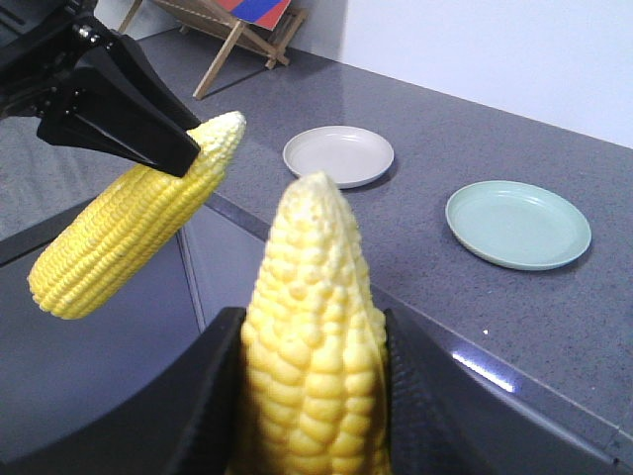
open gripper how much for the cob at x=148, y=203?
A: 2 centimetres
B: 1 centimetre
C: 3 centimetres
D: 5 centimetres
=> D: 5 centimetres
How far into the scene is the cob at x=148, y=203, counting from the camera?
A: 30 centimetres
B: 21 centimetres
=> A: 30 centimetres
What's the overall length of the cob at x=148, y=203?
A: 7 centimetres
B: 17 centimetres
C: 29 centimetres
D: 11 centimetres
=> B: 17 centimetres
